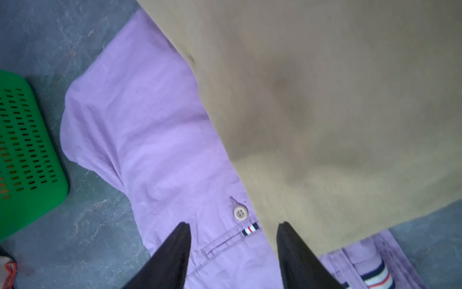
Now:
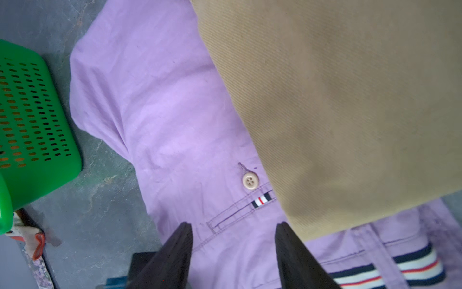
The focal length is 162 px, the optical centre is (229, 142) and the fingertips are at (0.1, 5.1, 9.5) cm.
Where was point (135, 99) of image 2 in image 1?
[132, 137]
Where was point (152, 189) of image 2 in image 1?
[149, 221]
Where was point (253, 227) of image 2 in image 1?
[244, 253]
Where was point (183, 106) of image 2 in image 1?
[180, 147]
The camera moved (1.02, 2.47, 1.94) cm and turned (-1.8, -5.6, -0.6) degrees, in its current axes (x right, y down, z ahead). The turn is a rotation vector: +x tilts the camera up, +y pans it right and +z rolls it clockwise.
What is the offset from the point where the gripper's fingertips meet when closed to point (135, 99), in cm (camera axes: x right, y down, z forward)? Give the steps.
Same point in image 1: (132, 137)
Lens distortion: small, but non-square pixels can throw off triangulation
Depth: about 17.0 cm
Right of the camera: about -10.0 cm
Down from the camera: about -4.2 cm
Offset = (right, down, depth) - fingertips = (-10.0, -4.2, 17.0) - (0.1, 5.1, 9.5) = (-10.1, -9.3, 7.5) cm
Between the fingers? no
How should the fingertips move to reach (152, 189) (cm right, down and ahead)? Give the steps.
Same point in image 1: (149, 221)
Lens distortion: small, but non-square pixels can throw off triangulation
Depth: about 18.9 cm
Right of the camera: about -9.0 cm
Down from the camera: about 5.2 cm
Offset = (right, down, depth) - fingertips = (-9.0, 5.2, 18.9) - (0.1, 5.1, 9.5) = (-9.1, 0.1, 9.4) cm
Between the fingers? no
